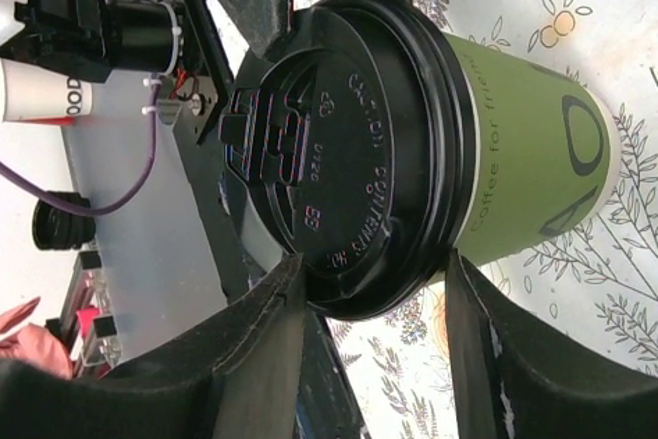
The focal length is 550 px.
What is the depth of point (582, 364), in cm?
7.7
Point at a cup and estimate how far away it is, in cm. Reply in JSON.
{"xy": [398, 142], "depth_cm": 12.0}
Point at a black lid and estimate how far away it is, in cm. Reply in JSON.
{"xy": [345, 135], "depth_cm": 13.2}
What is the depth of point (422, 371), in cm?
29.1
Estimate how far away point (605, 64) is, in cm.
20.4
